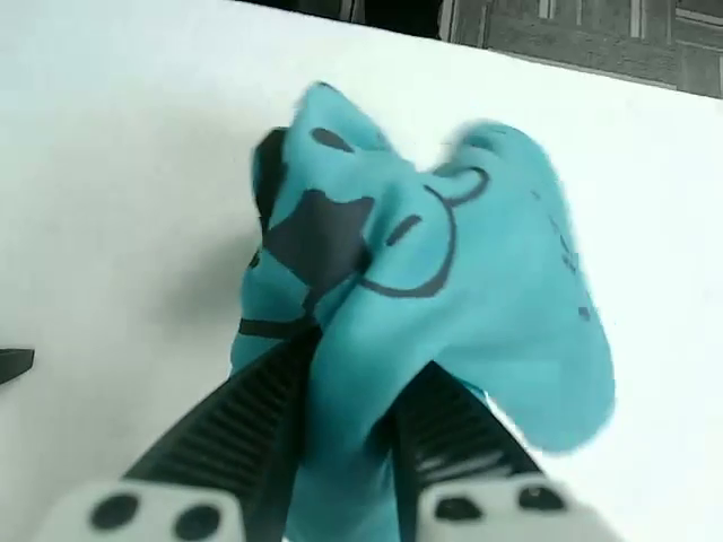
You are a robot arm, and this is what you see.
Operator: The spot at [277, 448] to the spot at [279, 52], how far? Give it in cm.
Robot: I get 31.3cm.
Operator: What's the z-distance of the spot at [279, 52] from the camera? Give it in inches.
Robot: Looks like 13.7in.
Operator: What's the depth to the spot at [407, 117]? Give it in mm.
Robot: Close to 348mm.
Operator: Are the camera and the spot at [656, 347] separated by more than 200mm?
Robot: yep
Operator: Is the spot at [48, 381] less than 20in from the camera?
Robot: yep
